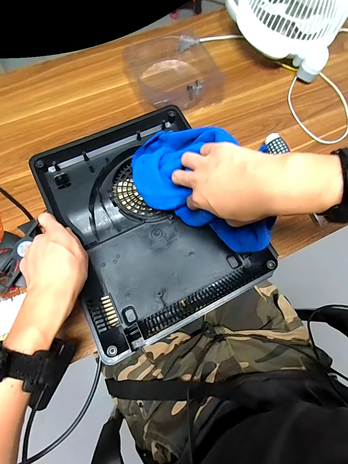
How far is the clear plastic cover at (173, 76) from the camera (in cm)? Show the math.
Endpoints: (126, 73), (222, 73)
Physical size ≈ 20.2 cm
Size in pixels = 222 - 126 = 96 px
Focal length ≈ 250 px
Depth = focal length · physical size / size in pixels = 250 · 20.2 / 96 = 52.6 cm
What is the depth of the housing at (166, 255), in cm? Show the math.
Endpoints: (121, 123), (195, 319)
Physical size ≈ 33.8 cm
Size in pixels = √((195 - 121)² + (319 - 123)²) = 210 px
Depth = focal length · physical size / size in pixels = 250 · 33.8 / 210 = 40.2 cm
